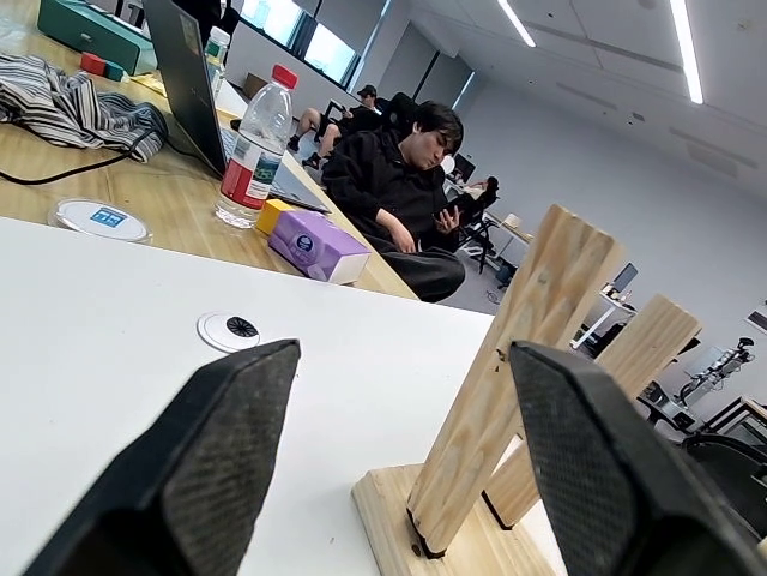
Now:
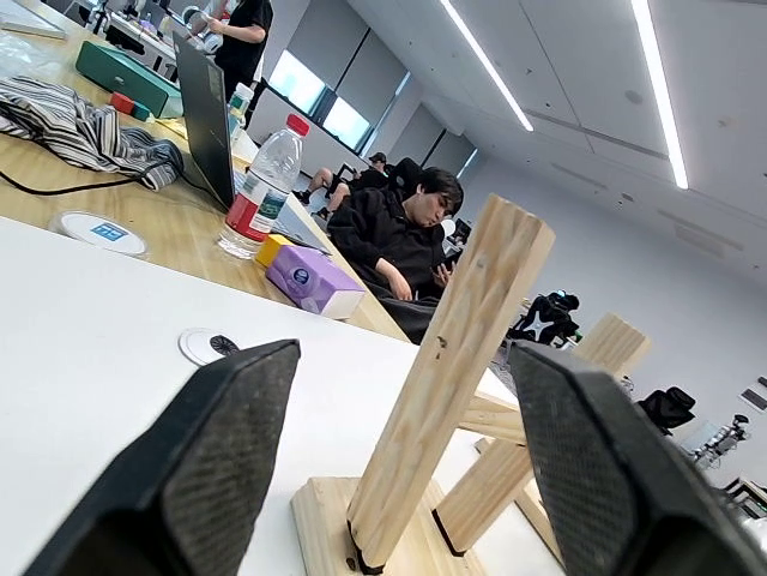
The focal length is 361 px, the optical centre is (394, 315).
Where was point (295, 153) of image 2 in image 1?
[285, 108]
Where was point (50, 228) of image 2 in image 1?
[50, 222]
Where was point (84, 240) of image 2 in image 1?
[85, 231]
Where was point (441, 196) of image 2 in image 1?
[440, 134]
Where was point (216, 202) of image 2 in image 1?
[207, 167]
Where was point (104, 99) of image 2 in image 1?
[74, 61]
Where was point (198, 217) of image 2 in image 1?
[191, 187]
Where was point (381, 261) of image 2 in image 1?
[381, 211]
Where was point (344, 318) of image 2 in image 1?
[351, 282]
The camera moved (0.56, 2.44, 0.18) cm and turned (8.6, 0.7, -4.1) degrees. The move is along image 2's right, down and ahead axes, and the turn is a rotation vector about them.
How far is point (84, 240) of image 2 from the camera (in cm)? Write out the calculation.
Match in image 1: (85, 231)
Lens distortion: small
Corrected for the turn = (85, 231) rotated by (-8.6, -0.7, 4.1) degrees = (91, 265)
Disparity in y = 265 - 240 = 25 px
Pixels from centre = 265 - 315 = -50 px
Depth = (focal length × move down - pixels from centre × move ahead) / disparity = (361 × 2.44 - (-50) × 0.18) / 25 = (880.84 - (-9)) / 25 = 889.84 / 25 = 35.6 cm
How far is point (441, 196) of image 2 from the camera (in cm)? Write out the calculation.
Match in image 1: (440, 134)
Lens distortion: small
Corrected for the turn = (440, 134) rotated by (-8.6, -0.7, 4.1) degrees = (443, 201)
Disparity in y = 201 - 196 = 5 px, too small to triangulate
Depth by eye ≈ 143.2 cm
